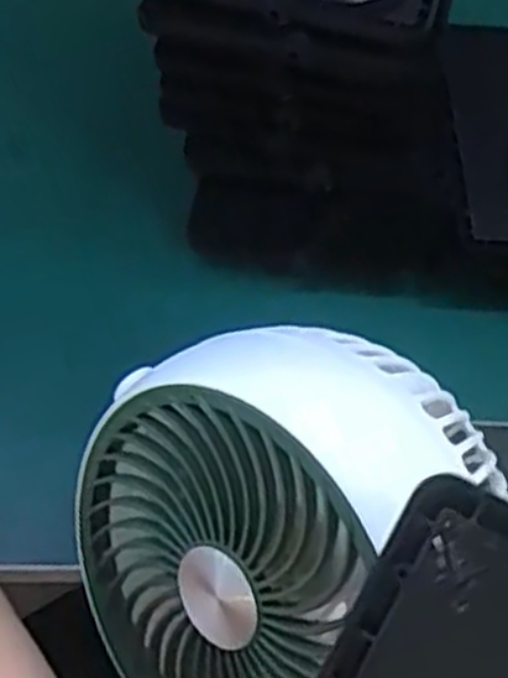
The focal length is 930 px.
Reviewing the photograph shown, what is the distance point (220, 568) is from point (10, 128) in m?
0.500

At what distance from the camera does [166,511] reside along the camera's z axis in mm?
309

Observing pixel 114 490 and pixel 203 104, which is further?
pixel 203 104

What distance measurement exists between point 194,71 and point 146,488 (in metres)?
0.188

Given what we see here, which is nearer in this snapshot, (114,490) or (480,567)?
(480,567)

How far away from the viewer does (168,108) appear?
0.421 meters

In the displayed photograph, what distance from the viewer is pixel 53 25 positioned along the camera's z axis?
0.651 metres

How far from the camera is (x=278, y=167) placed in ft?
1.370

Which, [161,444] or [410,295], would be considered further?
[410,295]

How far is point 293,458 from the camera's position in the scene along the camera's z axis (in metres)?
0.250

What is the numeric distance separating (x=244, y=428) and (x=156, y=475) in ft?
0.187

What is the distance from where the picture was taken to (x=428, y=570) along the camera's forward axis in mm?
187

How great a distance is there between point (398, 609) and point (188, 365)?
12.8 cm

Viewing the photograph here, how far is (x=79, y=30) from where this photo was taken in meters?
0.659

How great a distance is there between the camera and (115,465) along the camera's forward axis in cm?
30.9

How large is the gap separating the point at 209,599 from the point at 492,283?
9.43 inches

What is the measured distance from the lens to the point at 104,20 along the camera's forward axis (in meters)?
0.649

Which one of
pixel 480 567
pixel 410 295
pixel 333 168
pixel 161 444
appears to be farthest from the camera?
pixel 410 295

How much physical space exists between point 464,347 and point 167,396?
0.227 m

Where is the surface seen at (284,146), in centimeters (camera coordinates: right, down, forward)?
(1.4, -8.6, 40.6)

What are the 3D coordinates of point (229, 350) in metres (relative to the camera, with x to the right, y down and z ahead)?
(-0.008, 0.003, 0.296)

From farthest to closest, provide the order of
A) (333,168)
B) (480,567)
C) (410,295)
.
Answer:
1. (410,295)
2. (333,168)
3. (480,567)

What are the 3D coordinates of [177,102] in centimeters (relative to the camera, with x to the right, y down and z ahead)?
(-3.4, -10.7, 41.3)
